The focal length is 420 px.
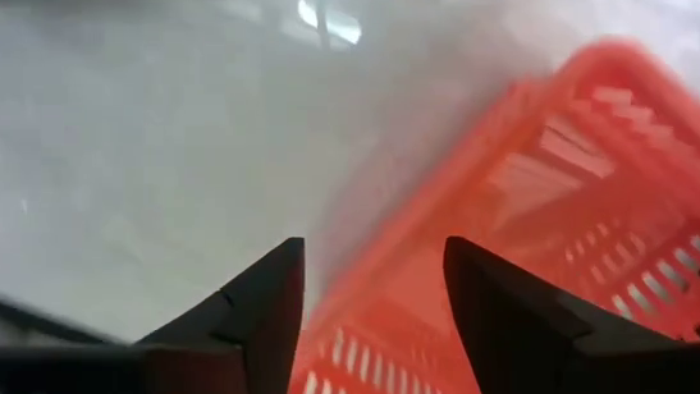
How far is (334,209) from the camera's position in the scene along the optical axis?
172 millimetres

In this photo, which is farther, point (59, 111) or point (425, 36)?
point (59, 111)

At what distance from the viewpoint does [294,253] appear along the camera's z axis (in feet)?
0.312

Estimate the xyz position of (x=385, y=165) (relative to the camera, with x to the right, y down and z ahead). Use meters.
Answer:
(0.014, -0.012, 0.160)

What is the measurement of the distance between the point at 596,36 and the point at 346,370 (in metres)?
0.181

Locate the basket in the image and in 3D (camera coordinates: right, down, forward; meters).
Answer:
(381, 344), at (0.015, 0.071, 0.203)

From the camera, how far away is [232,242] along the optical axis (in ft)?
0.617

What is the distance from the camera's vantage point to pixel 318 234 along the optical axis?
0.589 feet

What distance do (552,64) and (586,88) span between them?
0.014m

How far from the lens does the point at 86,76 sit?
0.159 m

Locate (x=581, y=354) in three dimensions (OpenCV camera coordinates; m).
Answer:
(0.031, 0.021, 0.056)

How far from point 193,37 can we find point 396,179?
0.296 ft

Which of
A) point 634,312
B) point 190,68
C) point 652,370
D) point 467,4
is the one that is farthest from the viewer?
point 634,312

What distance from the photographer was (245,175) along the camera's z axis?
0.170 m

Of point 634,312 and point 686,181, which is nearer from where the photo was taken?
point 686,181

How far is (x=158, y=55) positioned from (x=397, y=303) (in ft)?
0.462

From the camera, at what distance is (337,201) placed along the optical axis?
170mm

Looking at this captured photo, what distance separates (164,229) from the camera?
0.190m
